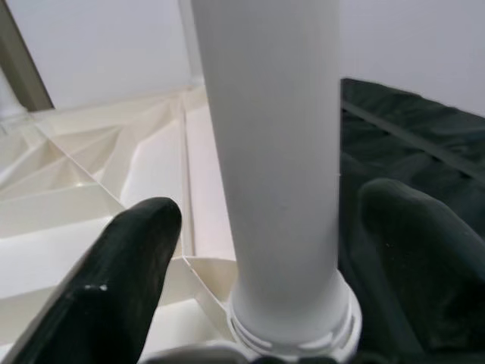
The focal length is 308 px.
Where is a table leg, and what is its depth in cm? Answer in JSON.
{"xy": [273, 152], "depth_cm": 7.1}
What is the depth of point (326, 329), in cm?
8.5
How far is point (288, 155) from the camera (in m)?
0.07
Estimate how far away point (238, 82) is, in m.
0.07
